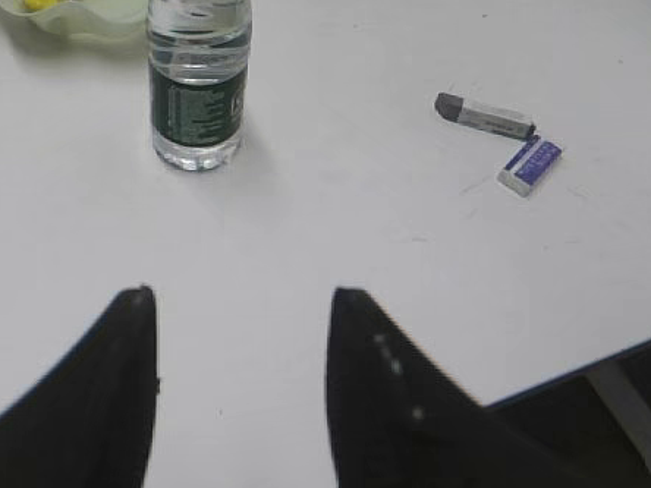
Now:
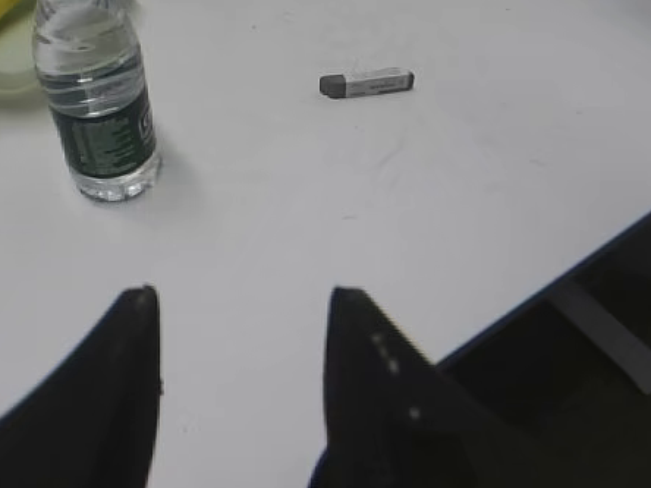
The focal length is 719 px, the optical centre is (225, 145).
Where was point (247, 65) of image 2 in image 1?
[342, 62]
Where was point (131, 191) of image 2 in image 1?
[206, 164]
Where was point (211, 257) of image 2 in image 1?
[274, 247]
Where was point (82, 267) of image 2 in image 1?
[146, 228]
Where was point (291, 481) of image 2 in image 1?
[316, 487]
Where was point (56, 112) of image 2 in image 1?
[155, 70]
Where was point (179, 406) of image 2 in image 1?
[218, 387]
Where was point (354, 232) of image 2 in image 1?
[422, 255]
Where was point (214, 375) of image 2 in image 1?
[258, 365]
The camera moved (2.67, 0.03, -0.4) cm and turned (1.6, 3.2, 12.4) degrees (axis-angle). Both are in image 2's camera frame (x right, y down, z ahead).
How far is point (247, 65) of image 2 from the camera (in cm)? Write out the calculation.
In image 1: (342, 62)
Lens distortion: small
Corrected for the turn = (342, 62) rotated by (-1.6, -3.2, -12.4) degrees = (283, 64)
Parallax in x = 283 − 247 = 36 px
Pixels from centre = 283 − 225 = 58 px
Depth = (focal length × move right − pixels from centre × move ahead) ÷ parallax = (719 × 2.67 − 58 × (-0.4)) ÷ 36 = (1919.73 − (-23.2)) ÷ 36 = 1942.93 ÷ 36 = 54.0 cm
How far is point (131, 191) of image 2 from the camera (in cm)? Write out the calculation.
In image 1: (206, 164)
Lens distortion: small
Corrected for the turn = (206, 164) rotated by (-1.6, -3.2, -12.4) degrees = (173, 192)
Parallax in x = 173 − 131 = 42 px
Pixels from centre = 173 − 225 = -52 px
Depth = (focal length × move right − pixels from centre × move ahead) ÷ parallax = (719 × 2.67 − (-52) × (-0.4)) ÷ 42 = (1919.73 − 20.8) ÷ 42 = 1898.93 ÷ 42 = 45.2 cm
